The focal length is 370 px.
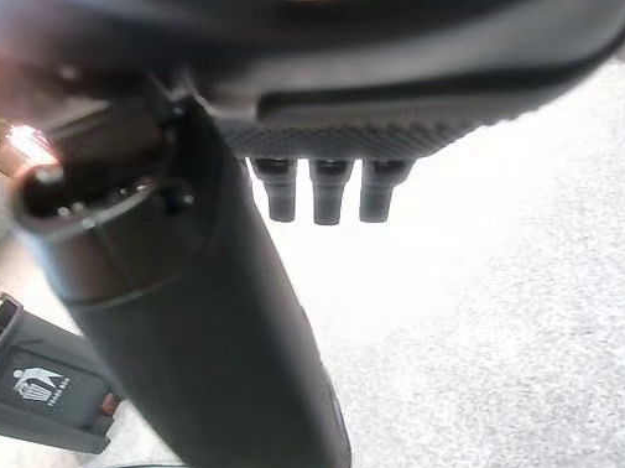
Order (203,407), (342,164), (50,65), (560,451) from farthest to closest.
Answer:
(560,451) > (342,164) > (203,407) > (50,65)

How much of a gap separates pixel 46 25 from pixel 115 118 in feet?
0.041

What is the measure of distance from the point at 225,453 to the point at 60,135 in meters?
0.065

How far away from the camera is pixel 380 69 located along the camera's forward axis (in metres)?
0.061

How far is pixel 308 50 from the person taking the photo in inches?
2.25

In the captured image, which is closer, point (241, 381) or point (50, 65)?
point (50, 65)

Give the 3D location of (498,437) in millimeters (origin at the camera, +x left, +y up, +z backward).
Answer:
(-213, -235, -433)

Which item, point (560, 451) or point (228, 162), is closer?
point (228, 162)

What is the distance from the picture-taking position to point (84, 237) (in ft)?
0.164

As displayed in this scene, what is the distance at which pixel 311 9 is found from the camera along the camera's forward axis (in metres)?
0.053

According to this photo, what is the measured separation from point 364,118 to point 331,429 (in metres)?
0.071

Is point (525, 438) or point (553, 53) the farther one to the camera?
point (525, 438)

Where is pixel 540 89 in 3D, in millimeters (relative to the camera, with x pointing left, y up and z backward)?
(-40, 26, -69)

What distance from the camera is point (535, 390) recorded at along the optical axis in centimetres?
44.2

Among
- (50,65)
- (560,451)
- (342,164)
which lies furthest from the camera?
(560,451)

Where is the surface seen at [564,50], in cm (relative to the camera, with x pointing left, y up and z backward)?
(-4.1, 3.0, -6.5)

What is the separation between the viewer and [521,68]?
0.065 m

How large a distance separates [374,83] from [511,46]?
0.073ft

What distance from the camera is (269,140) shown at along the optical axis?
0.079m

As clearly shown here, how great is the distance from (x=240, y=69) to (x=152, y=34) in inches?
0.52

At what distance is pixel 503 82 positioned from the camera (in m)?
0.066

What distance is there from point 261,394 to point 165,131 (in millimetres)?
52

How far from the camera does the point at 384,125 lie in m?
0.074
